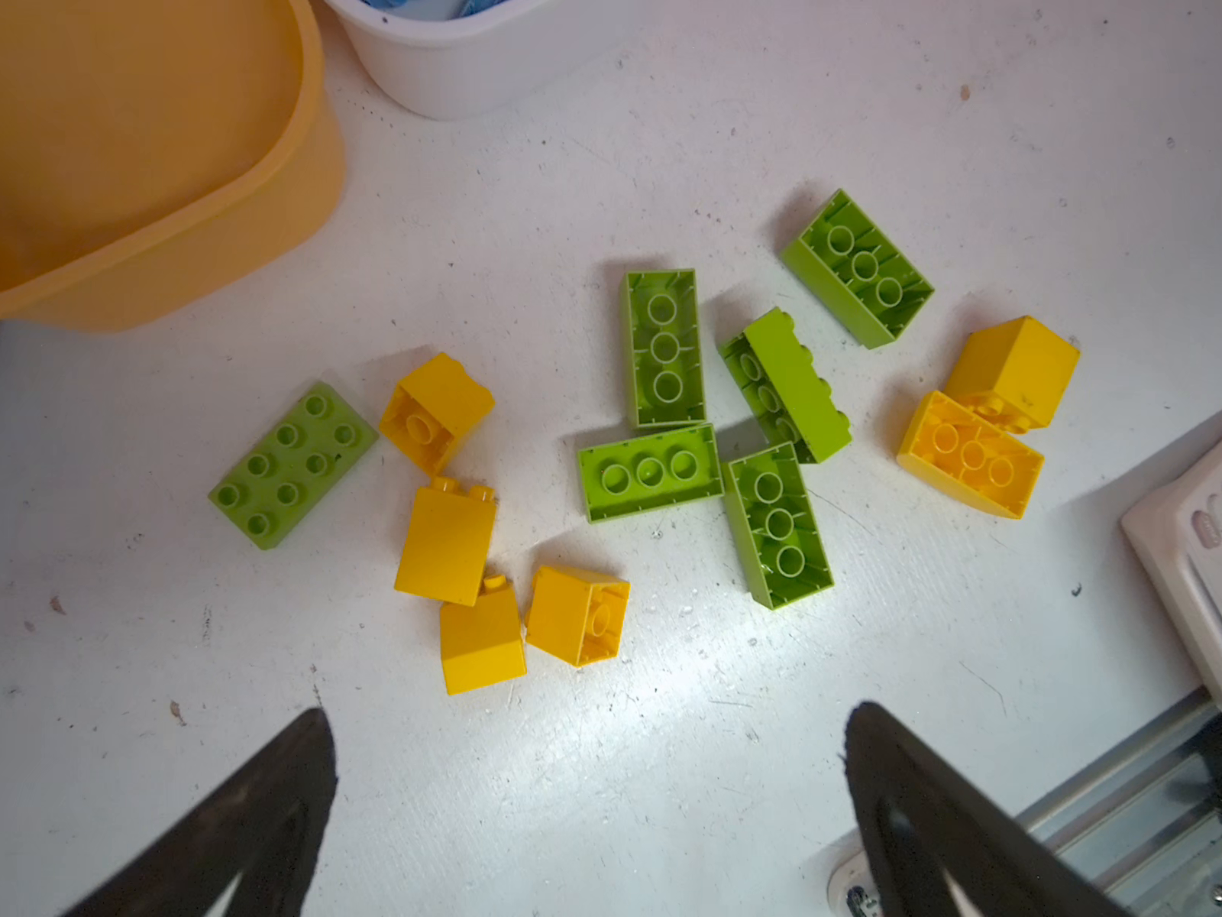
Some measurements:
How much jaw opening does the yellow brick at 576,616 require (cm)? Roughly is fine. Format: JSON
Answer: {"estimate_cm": 4}
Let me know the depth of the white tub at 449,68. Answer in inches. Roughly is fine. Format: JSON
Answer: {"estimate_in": 8}
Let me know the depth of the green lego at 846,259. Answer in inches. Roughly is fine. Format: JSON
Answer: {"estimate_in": 10}
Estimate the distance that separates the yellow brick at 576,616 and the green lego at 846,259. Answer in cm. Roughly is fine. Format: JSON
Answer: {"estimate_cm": 20}
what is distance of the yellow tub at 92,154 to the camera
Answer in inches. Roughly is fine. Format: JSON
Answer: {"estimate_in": 9}
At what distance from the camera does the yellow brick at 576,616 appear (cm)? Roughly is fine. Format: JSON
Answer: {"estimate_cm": 21}
